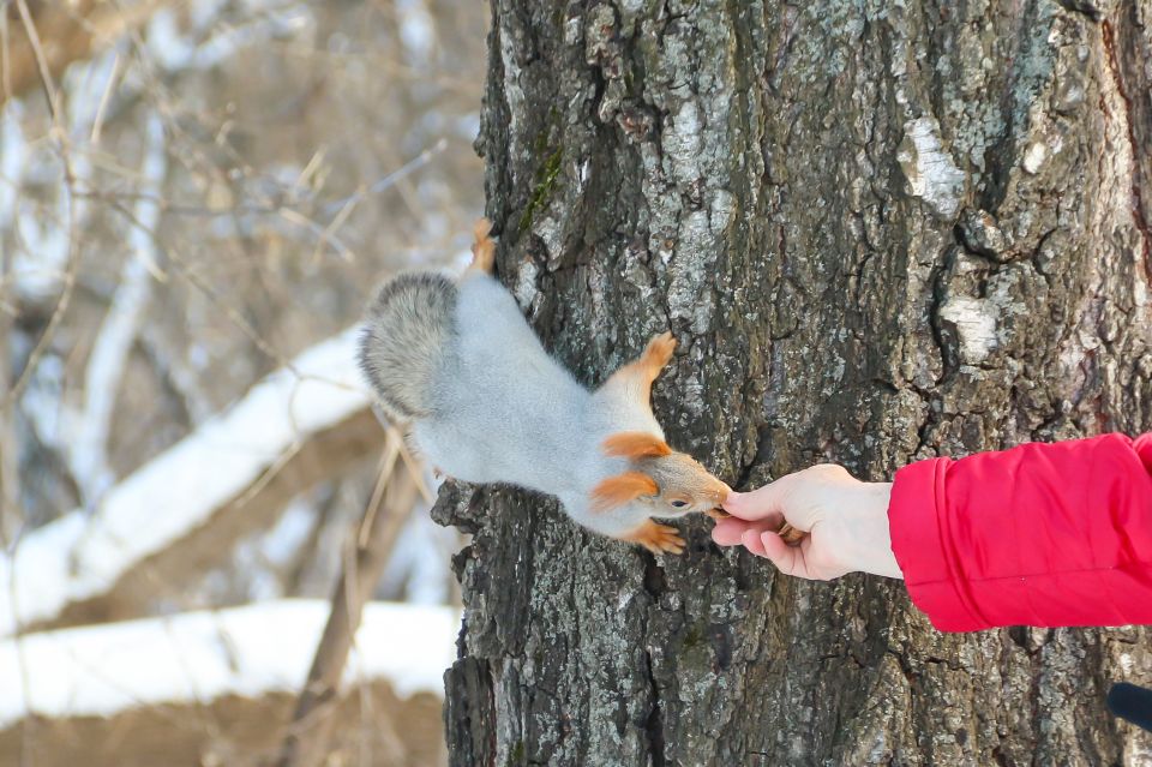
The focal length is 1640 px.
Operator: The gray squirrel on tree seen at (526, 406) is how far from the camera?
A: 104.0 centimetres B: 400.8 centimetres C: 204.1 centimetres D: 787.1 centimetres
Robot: A
